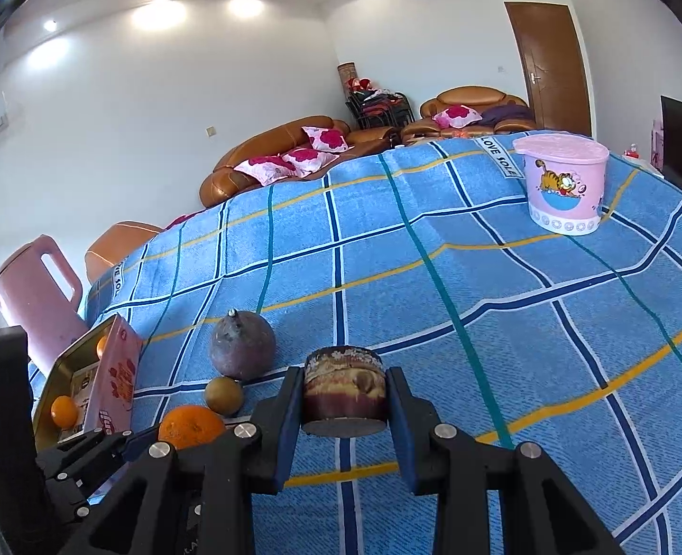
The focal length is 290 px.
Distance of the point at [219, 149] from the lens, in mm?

Around 2437 mm

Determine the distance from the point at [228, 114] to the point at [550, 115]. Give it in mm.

Around 3780 mm

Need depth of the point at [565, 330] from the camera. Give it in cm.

Around 14.2 cm

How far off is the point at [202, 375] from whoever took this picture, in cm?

Around 20.8 cm

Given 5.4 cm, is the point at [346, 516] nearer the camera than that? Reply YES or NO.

NO

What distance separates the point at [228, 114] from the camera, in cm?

Around 242.6 cm

